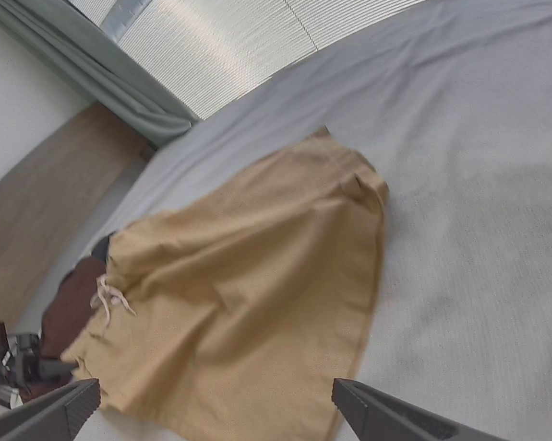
Operator: Estimate the distance between the camera and the surface at (169, 335).
Robot: 9 inches
Operator: between the surface at (281, 239) and the surface at (328, 157) which is further from camera
Robot: the surface at (328, 157)
Operator: How much distance separates the camera from the surface at (392, 258)?
Robot: 7 inches
Operator: Can you tell how far the surface at (130, 263) is from the camera?
Robot: 13 inches
Operator: What's the distance to the surface at (207, 166) from the camera position?
Robot: 23 inches
Operator: Estimate the camera's range to the surface at (355, 339).
Robot: 6 inches
Operator: Work out how far the surface at (328, 157) is from the surface at (355, 339).
Robot: 8 inches
